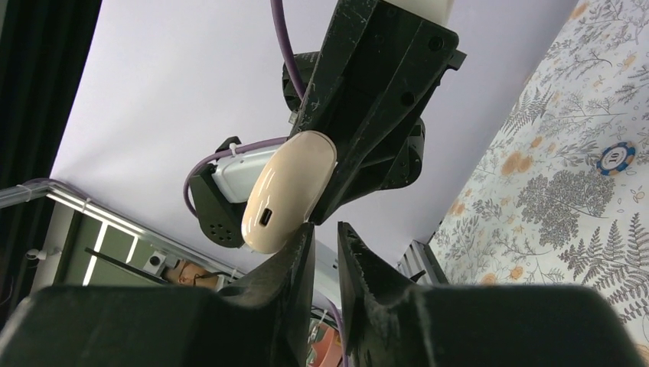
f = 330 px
Tell me the gap between the fingertips and the blue poker chip seen at (618,154).
Options: 15 inches | 29 inches | 58 inches
=> 15 inches
Is the target, the floral cloth seen at (546,222), left or right of where the fingers are?
Options: left | right
=> right
In gripper-forward terms, how far away is the floral cloth seen at (546,222) from the tips?
Options: 6 inches | 11 inches
=> 6 inches
Gripper needs to go left or right to reach the charging case seen at (291,183)?
Options: left | right
=> left
